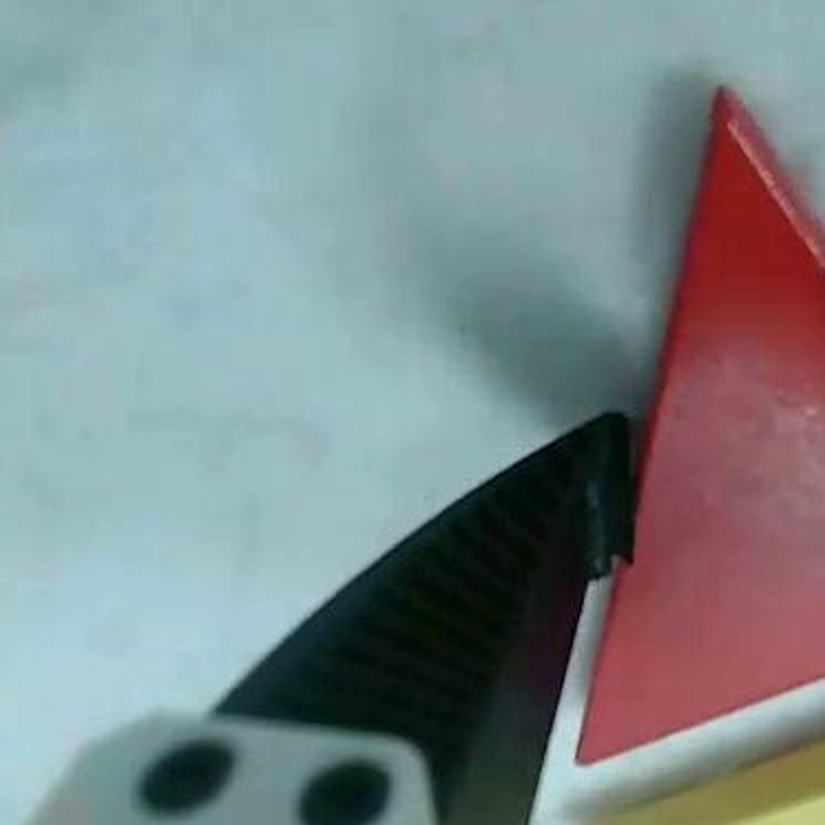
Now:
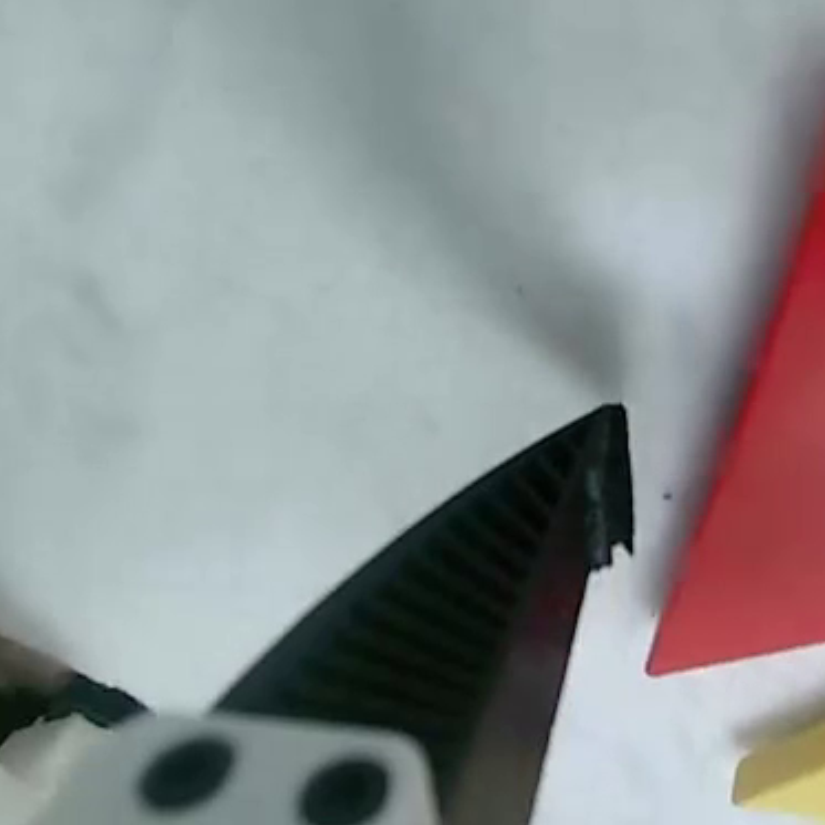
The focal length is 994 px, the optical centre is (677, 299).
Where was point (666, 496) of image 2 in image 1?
hidden
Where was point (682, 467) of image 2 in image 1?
hidden
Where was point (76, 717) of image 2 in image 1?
out of view
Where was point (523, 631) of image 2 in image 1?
on the gripper
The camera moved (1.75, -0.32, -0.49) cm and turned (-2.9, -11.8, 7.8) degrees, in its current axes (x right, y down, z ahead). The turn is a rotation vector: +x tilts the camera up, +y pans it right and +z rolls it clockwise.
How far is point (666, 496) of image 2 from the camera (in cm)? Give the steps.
Same point in image 1: hidden, so can't triangulate
Estimated depth ≈ 14.4 cm
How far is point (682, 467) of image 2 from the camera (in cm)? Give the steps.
Same point in image 1: hidden, so can't triangulate
Estimated depth ≈ 14.0 cm
